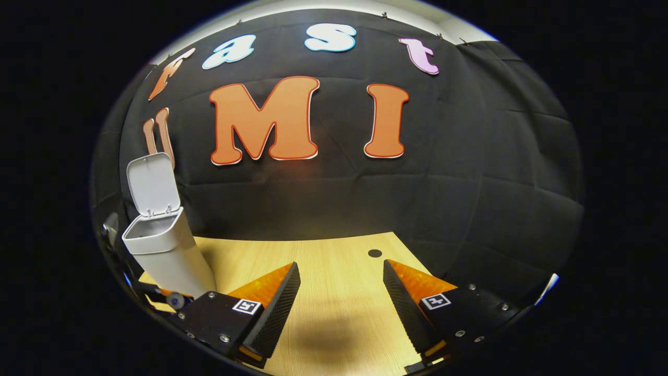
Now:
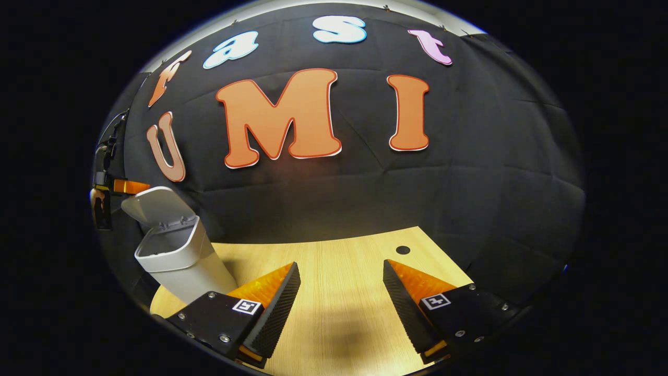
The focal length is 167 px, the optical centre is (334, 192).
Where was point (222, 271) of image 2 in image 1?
[201, 262]
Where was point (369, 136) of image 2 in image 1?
[345, 142]
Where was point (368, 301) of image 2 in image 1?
[336, 299]
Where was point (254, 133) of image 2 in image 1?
[239, 134]
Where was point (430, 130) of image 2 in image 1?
[406, 139]
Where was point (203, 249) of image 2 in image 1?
[184, 238]
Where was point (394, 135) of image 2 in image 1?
[369, 142]
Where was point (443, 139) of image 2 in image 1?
[420, 148]
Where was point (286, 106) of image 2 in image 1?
[270, 110]
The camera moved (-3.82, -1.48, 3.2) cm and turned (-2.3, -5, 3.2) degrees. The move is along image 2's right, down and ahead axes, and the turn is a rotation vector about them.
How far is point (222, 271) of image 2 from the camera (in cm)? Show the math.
Same point in image 1: (201, 262)
Lens distortion: too large to triangulate
Estimated depth ≈ 33.9 cm
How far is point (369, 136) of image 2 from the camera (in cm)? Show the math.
Same point in image 1: (345, 142)
Lens distortion: too large to triangulate
Estimated depth ≈ 47.1 cm
